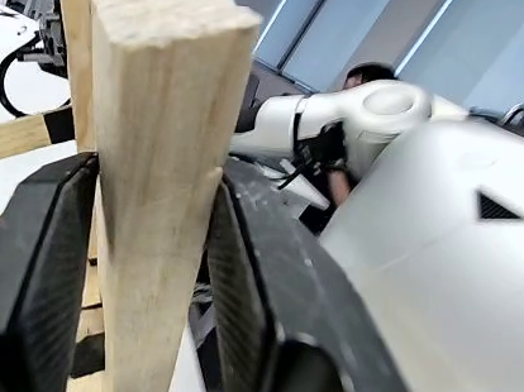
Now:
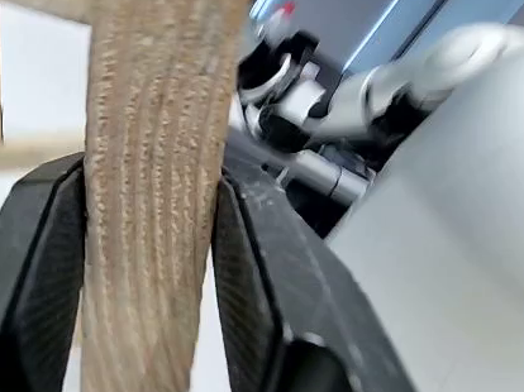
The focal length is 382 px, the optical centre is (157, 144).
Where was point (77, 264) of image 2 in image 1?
on the gripper
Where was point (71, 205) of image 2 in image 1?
on the gripper
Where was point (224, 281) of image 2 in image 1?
on the gripper
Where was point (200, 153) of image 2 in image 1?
moved
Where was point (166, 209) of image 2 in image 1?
moved
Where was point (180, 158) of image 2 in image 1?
moved
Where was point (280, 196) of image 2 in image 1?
on the gripper
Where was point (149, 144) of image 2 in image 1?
moved
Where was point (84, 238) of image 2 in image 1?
on the gripper
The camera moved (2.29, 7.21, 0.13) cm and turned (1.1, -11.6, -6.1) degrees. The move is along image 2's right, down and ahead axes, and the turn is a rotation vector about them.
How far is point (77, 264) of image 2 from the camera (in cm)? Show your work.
Match in image 1: it moves with the camera, so can't triangulate
Depth ≈ 8.1 cm
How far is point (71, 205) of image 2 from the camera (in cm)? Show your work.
Match in image 1: it moves with the camera, so can't triangulate
Depth ≈ 7.8 cm
